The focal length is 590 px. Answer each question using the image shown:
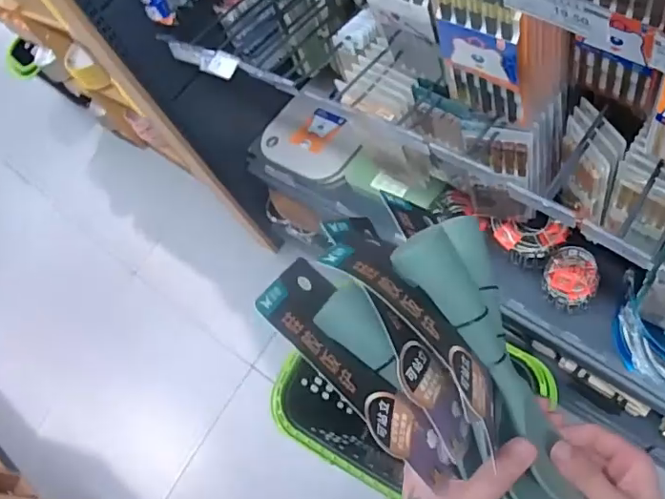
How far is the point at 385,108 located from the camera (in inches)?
37.49

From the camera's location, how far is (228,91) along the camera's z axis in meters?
1.303

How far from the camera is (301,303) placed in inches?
14.17

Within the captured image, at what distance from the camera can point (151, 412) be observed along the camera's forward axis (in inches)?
66.68

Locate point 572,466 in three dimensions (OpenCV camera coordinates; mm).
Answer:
(158, 143, 350)

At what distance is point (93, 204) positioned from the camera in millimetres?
2029

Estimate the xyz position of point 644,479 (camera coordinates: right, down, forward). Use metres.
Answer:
(0.216, 0.158, 0.348)

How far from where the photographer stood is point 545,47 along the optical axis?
2.155 ft

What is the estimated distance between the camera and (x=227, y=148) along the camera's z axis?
1.445m

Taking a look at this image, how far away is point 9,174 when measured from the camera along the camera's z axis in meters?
2.313

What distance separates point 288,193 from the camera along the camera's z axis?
58.18 inches
